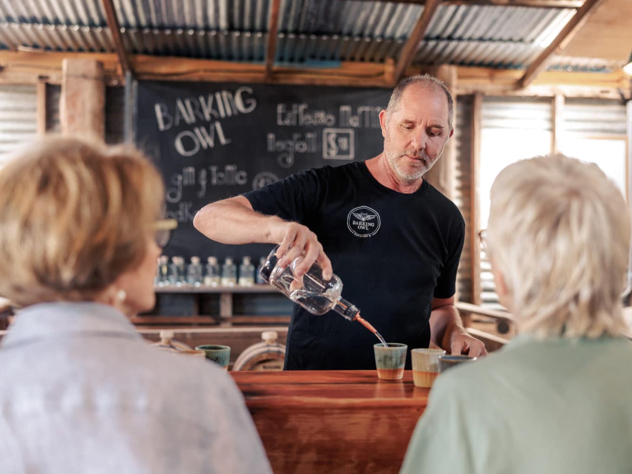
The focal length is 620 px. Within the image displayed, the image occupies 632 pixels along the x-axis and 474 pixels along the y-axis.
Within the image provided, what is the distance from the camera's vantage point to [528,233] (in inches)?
36.4

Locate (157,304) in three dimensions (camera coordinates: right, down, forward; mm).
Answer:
(-1500, 639, 5886)

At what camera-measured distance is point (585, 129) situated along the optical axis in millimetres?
6581

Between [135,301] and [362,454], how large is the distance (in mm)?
765

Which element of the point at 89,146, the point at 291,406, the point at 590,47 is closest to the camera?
the point at 89,146

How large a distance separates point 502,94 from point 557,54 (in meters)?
0.67

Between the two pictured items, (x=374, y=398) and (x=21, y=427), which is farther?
(x=374, y=398)

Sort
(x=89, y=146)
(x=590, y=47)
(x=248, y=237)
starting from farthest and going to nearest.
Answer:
1. (x=590, y=47)
2. (x=248, y=237)
3. (x=89, y=146)

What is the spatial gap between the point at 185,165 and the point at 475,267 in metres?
3.01

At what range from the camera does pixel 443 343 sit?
2311 mm

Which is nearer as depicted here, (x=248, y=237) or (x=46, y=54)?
(x=248, y=237)

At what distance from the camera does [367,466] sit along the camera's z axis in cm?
148

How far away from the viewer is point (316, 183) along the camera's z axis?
2223 millimetres

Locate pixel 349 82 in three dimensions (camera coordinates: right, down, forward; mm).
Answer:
(330, -1511, 6038)

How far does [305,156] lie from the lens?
590 cm

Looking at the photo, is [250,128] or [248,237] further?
[250,128]

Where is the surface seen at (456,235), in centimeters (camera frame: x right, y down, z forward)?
(54, -1, 237)

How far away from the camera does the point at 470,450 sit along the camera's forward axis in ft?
2.85

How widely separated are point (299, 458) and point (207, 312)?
4.58 meters

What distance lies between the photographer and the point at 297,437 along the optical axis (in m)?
1.46

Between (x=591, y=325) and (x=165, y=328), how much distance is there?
5.11m

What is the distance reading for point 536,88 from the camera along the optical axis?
6442 mm

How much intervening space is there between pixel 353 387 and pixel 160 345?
4.57 ft
